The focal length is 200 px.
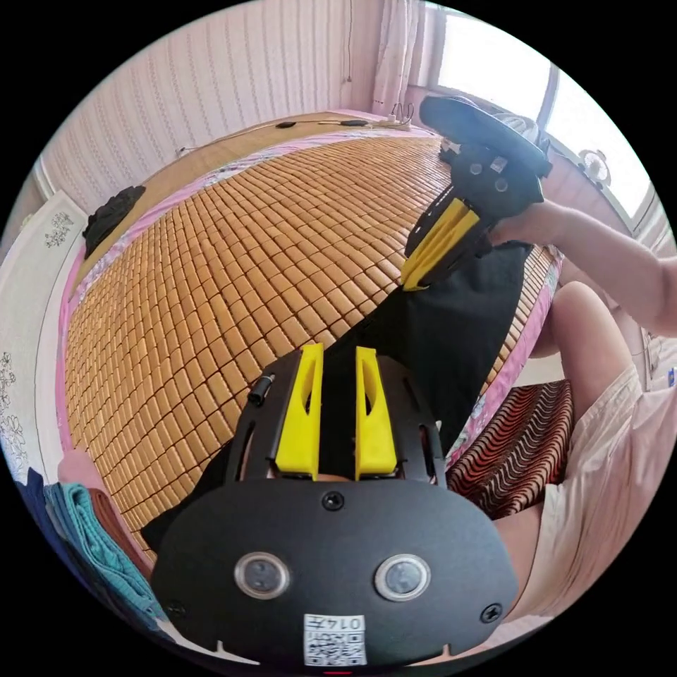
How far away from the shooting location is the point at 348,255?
0.901ft

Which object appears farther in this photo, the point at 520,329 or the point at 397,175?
the point at 397,175

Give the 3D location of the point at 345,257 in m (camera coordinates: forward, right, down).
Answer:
(0.273, 0.006, -0.128)

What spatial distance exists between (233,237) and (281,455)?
36.5cm

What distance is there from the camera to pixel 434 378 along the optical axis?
0.204 m

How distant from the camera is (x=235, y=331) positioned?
0.744 feet

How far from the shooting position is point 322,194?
34.3 cm

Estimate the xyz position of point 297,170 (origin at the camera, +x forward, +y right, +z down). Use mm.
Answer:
(386, -115, -451)

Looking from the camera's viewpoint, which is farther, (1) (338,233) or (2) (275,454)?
(1) (338,233)

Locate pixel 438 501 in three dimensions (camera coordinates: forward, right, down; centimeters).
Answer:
(4.3, 2.8, 4.6)

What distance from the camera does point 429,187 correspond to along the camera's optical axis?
37.3 centimetres

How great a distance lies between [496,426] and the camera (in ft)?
1.071

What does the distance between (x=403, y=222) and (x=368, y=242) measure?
9.6 cm

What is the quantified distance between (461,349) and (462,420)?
0.276 feet

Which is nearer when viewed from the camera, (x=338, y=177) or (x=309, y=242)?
(x=309, y=242)

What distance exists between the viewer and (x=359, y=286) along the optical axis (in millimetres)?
254

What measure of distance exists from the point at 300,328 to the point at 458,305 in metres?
0.206

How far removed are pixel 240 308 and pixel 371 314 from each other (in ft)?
0.556

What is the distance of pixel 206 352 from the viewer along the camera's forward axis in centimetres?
21.6

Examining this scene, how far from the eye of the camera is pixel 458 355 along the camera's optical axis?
0.696 feet

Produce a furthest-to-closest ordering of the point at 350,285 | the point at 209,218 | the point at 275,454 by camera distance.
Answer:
the point at 209,218 → the point at 350,285 → the point at 275,454

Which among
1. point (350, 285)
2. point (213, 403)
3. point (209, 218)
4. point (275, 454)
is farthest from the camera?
point (209, 218)

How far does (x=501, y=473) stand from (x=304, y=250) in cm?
48.6
